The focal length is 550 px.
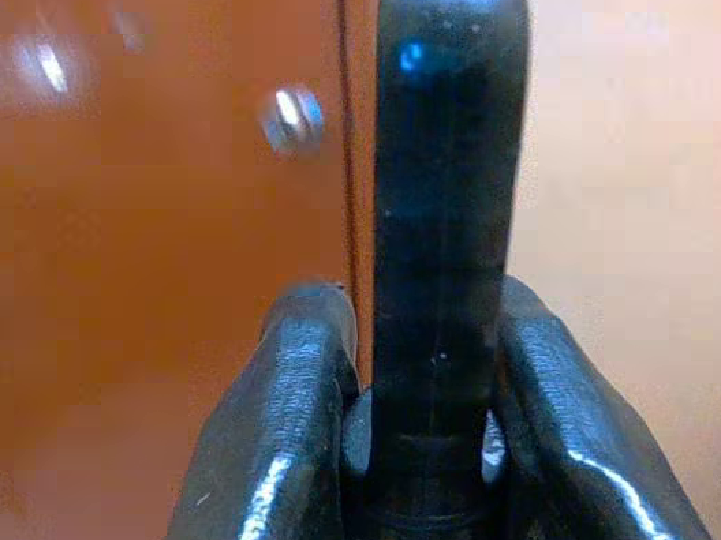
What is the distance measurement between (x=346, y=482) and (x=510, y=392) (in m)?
0.02

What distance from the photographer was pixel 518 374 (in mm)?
69

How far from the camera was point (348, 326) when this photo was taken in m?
0.08

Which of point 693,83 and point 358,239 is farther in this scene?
point 358,239

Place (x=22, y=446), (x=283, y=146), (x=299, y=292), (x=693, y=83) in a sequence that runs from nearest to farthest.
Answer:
(x=299, y=292)
(x=693, y=83)
(x=283, y=146)
(x=22, y=446)

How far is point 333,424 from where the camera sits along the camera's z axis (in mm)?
64

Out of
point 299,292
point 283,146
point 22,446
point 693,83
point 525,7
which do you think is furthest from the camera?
point 22,446

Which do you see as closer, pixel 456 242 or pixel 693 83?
pixel 456 242

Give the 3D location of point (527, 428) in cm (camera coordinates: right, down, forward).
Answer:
(2.0, 1.9, 6.5)

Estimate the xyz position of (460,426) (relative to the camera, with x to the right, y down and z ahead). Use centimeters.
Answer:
(1.1, 1.8, 6.2)

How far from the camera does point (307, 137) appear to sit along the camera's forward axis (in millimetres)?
628

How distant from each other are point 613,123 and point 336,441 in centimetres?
55.0

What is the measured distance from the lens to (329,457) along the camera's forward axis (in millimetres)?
60

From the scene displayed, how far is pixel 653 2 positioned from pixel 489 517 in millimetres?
555

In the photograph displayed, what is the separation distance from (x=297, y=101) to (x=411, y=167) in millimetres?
594

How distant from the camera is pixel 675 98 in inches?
20.04

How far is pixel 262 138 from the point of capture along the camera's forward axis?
0.65 metres

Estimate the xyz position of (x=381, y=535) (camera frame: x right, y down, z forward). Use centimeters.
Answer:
(0.3, 3.3, 6.9)

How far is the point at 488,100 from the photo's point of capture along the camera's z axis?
55mm

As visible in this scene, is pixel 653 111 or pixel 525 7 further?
pixel 653 111

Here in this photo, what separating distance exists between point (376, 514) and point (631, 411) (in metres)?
0.03

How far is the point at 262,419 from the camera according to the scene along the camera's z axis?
60 millimetres
